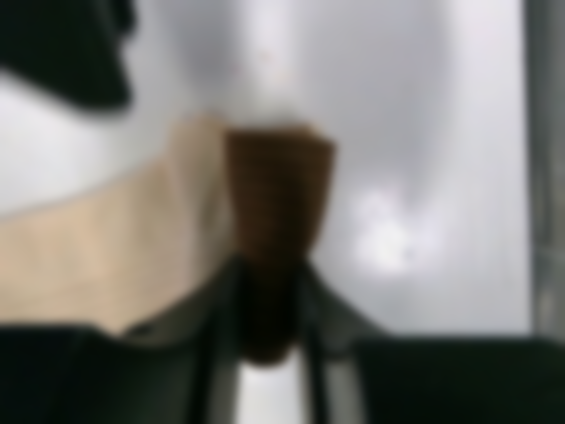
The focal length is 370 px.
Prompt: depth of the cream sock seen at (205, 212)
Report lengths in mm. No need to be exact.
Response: 152

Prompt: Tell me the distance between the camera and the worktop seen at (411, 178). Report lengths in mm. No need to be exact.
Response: 164

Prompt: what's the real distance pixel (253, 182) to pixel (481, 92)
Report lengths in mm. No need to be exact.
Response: 109

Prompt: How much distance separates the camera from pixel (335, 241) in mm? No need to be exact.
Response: 168

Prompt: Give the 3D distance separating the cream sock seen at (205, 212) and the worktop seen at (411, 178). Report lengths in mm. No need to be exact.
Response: 91

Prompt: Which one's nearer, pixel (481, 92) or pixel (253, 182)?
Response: pixel (253, 182)

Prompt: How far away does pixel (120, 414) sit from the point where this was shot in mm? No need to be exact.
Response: 29

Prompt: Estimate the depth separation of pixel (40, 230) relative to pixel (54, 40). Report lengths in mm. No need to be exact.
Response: 96

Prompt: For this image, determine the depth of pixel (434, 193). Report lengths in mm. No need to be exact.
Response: 164

